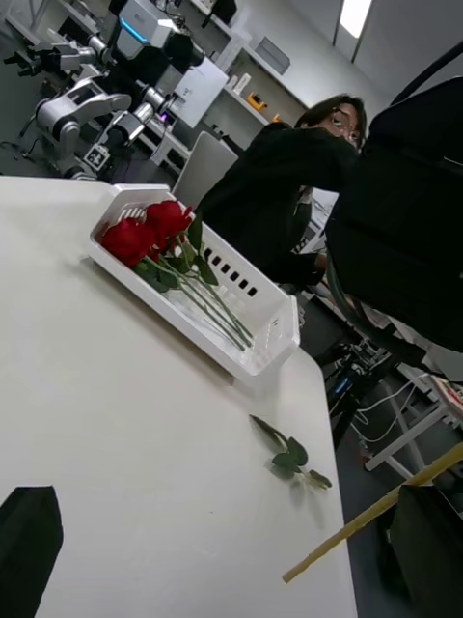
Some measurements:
Q: What depth would a depth sensor at the camera report for the red flowers at pixel x=145, y=233?
A) 128.9 cm
B) 59.6 cm
A: B
Q: Distance from the red flowers at pixel x=145, y=233 to the spot at x=301, y=75?
A) 557.8 cm
B) 334.0 cm
A: A
Q: Work out how far the spot at x=402, y=449 is from the camera's viewpoint.
A) 698.2 cm
B) 322.1 cm
C) 1513.3 cm
D) 148.6 cm
A: B
Q: Is the spot at x=173, y=547 nearer than 10 cm to the camera or not?
A) No
B) Yes
A: A
Q: How far away does the spot at x=333, y=474 sit from the point where this was shot?
A) 125.2 cm
B) 60.3 cm
A: B
Q: I'm trying to figure out how much farther back the spot at x=301, y=75 is than the spot at x=69, y=185. Any idea?
A) 435.4 cm
B) 1898.3 cm
C) 1162.0 cm
D) 711.3 cm
A: A
Q: Is the camera closer to the spot at x=366, y=427 than to the spot at x=237, y=469?
A) Yes
B) No
A: B
